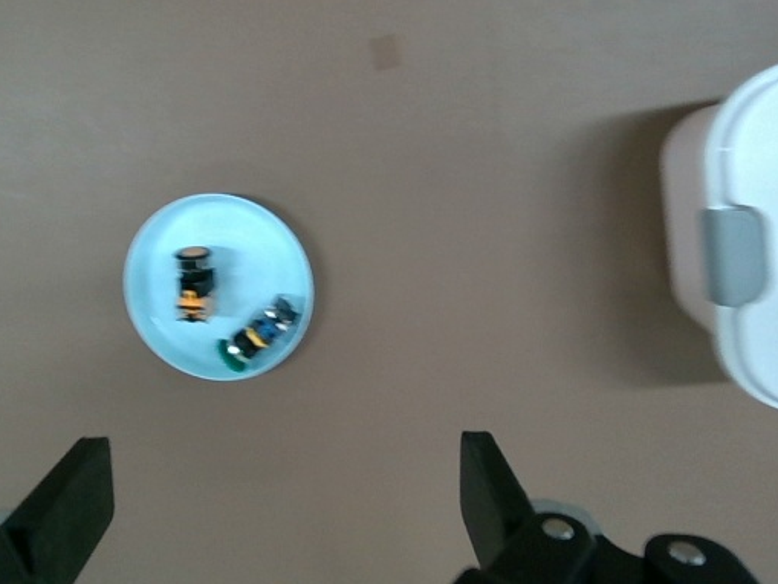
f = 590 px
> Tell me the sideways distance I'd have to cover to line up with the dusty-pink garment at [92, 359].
The camera can't see the dusty-pink garment from here.
